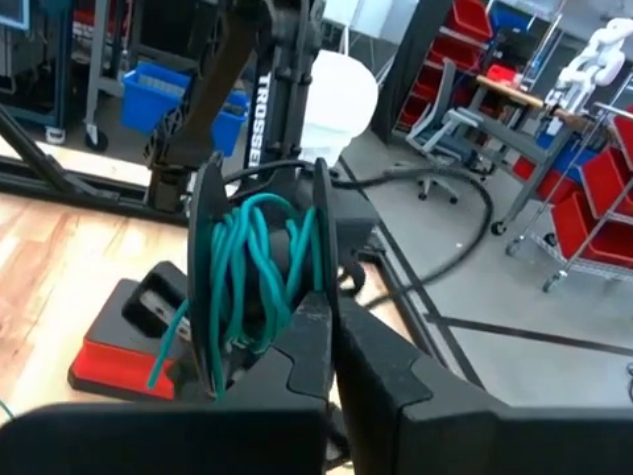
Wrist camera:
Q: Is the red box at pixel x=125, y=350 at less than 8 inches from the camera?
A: No.
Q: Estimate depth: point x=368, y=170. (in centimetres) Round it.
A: 358 centimetres.
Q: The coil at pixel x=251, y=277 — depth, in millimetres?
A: 121 millimetres.
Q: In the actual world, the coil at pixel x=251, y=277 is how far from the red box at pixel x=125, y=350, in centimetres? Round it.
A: 29 centimetres.
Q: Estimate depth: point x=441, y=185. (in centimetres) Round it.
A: 369 centimetres.
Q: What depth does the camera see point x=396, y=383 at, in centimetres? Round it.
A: 6 centimetres.
